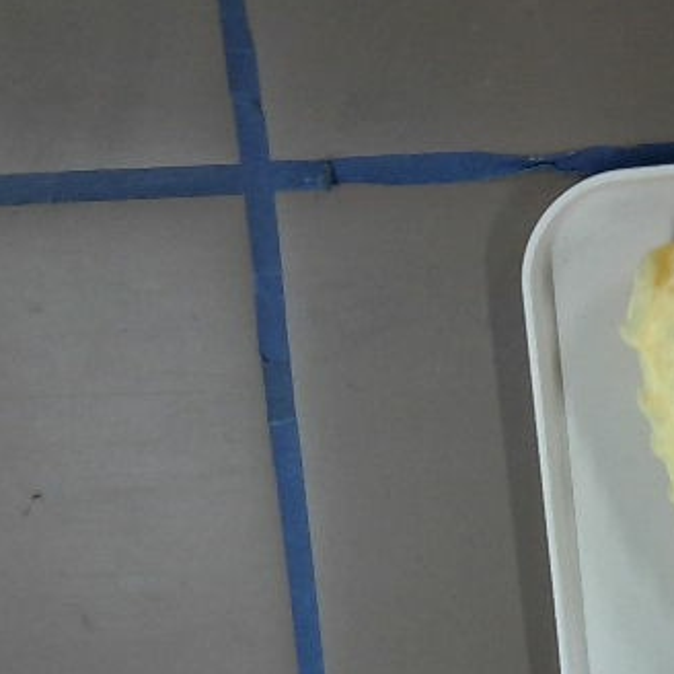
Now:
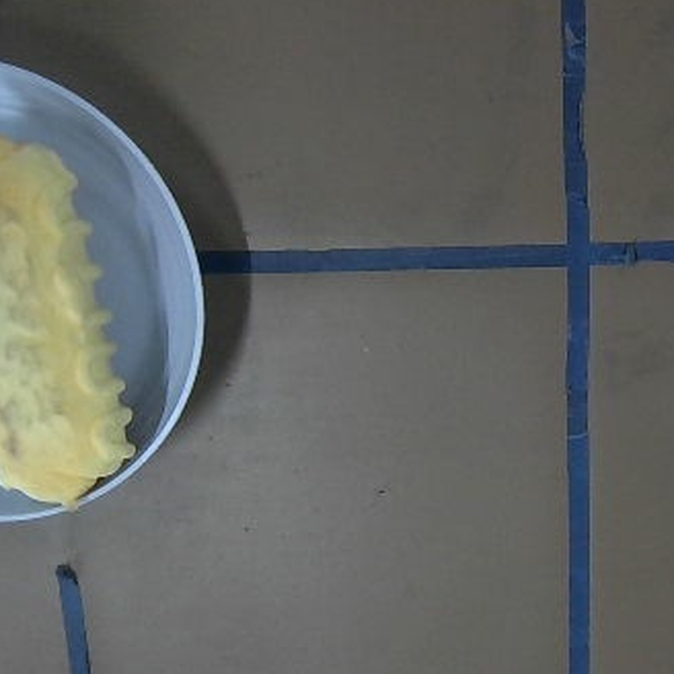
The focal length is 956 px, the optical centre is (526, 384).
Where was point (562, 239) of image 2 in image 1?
[232, 157]
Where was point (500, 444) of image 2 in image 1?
[182, 434]
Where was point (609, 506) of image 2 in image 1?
[333, 511]
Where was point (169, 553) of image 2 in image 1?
out of view
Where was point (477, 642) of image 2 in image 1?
out of view
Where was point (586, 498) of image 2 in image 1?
[303, 501]
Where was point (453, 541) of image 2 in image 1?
[136, 558]
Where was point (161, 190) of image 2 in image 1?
out of view
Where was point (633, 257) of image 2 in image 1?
[331, 179]
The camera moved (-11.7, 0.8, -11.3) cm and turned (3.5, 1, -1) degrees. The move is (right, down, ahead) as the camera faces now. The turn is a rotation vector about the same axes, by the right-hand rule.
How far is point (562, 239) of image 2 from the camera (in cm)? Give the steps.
Match in image 1: (232, 157)
Lens distortion: small
Without the rotation = (232, 157) rotated by (-3.5, -1, 1) degrees = (221, 212)
Disparity in x = 221 - 562 = -341 px
Pixels from centre = 221 - 526 = -305 px
Depth = (focal length · move right - pixels from centre · move ahead) / disparity = (956 · (-11.7) - (-305) · (-11.3)) / (-341) = (-11185.2 - 3446.5) / (-341) = -14631.7 / (-341) = 42.9 cm
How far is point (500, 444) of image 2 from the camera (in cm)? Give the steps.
Match in image 1: (182, 434)
Lens distortion: small
Without the rotation = (182, 434) rotated by (-3.5, -1, 1) degrees = (160, 487)
Disparity in x = 160 - 500 = -340 px
Pixels from centre = 160 - 526 = -366 px
Depth = (focal length · move right - pixels from centre · move ahead) / disparity = (956 · (-11.7) - (-366) · (-11.3)) / (-340) = (-11185.2 - 4135.8) / (-340) = -15321 / (-340) = 45.1 cm
